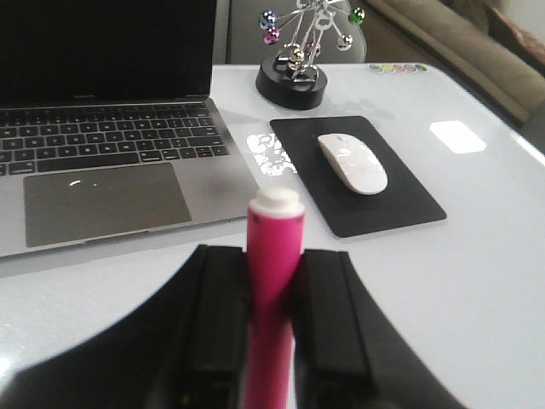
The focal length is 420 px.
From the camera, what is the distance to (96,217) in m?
0.378

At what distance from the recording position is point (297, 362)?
93 millimetres

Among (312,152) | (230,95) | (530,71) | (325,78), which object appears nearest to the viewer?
(312,152)

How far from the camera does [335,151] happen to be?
1.698 feet

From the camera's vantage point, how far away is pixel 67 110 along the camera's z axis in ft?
1.554

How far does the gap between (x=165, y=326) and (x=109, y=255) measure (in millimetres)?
312

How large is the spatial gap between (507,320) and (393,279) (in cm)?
11.8

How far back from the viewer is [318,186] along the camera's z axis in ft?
1.624

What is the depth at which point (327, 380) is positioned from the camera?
7.3cm

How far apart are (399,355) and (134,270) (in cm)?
31.9

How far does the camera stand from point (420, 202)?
52.0cm

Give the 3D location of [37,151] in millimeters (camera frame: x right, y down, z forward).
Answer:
(-234, -34, 418)

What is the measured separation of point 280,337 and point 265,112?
0.494 metres

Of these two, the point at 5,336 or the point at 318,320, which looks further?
the point at 5,336

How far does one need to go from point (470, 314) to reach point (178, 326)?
1.340 feet

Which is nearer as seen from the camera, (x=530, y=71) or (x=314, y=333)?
(x=314, y=333)

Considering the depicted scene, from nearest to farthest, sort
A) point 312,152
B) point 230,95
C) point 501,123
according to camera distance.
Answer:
1. point 312,152
2. point 230,95
3. point 501,123

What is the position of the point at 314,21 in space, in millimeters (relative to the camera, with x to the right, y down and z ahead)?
(54, -213, 545)

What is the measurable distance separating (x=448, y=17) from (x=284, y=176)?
3.523 feet

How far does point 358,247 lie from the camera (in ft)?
1.451

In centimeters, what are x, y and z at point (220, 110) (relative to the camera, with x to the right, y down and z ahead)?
(-7.2, -10.1, 56.2)

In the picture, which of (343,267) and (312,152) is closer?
(343,267)

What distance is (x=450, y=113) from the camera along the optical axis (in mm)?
717
